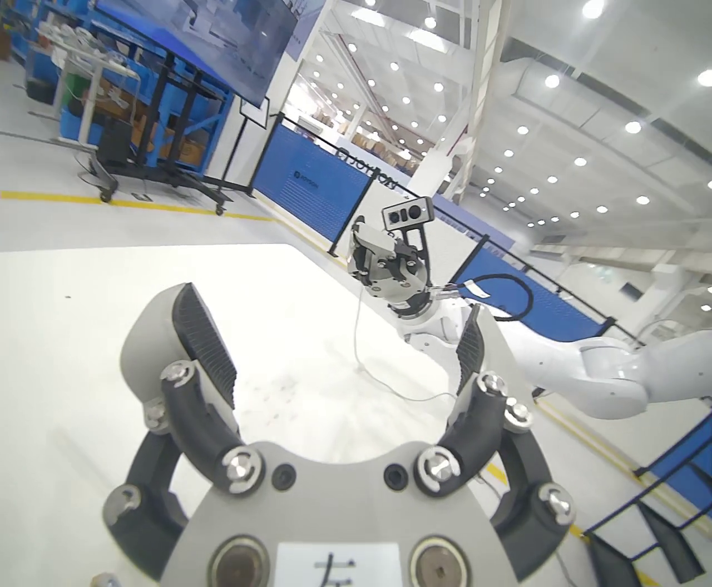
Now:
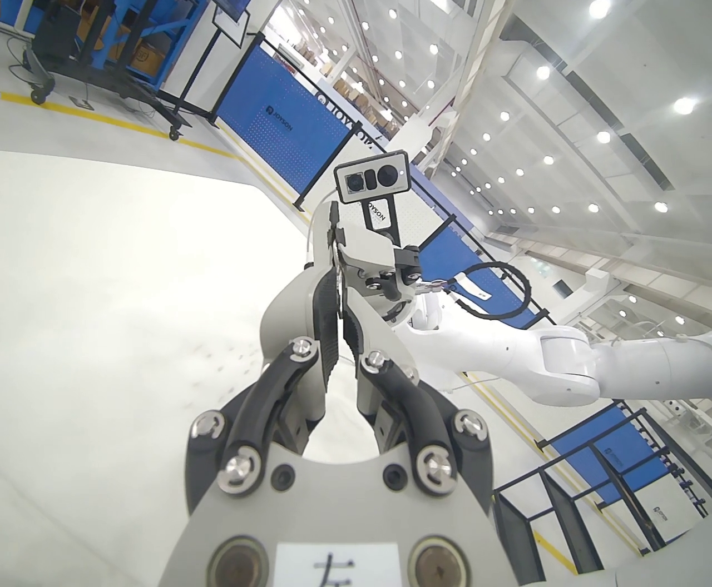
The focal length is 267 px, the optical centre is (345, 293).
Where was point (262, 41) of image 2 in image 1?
[283, 119]
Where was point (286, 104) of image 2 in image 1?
[311, 166]
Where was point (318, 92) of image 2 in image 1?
[337, 151]
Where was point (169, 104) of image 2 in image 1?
[213, 186]
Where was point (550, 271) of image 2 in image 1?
[613, 275]
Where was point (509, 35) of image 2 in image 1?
[510, 56]
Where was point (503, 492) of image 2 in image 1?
[597, 531]
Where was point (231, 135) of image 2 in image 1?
[266, 202]
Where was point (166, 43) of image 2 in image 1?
[205, 136]
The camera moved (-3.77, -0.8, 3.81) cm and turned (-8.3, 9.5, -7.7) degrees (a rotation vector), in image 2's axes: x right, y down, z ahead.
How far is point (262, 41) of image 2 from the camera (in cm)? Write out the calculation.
Same point in image 1: (283, 119)
Lens distortion: too large to triangulate
Depth ~ 274.9 cm
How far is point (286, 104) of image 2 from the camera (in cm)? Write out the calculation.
Same point in image 1: (311, 166)
Lens distortion: small
Without the rotation = (311, 166) rotated by (8.3, -9.5, 7.7) degrees = (282, 102)
Shift in x = 282 - 286 = -4 px, too small to triangulate
Depth ~ 292.6 cm
